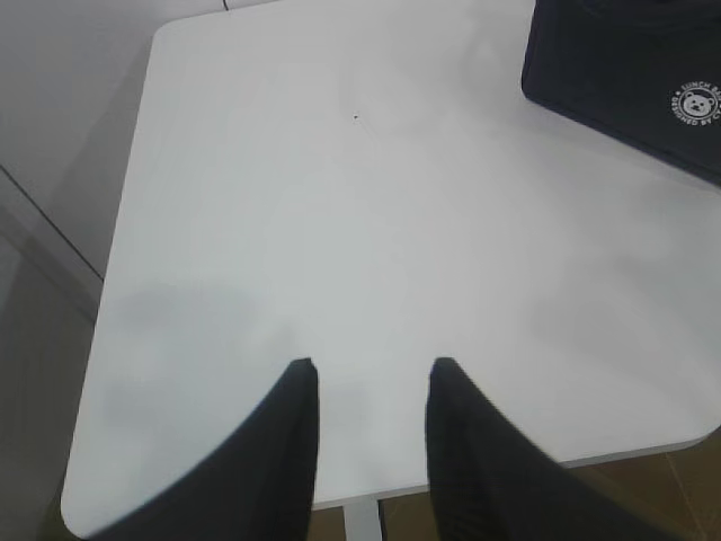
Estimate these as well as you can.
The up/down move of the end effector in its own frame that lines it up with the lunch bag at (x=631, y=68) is 5.6cm up.
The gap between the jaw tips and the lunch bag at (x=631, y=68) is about 35.5cm.
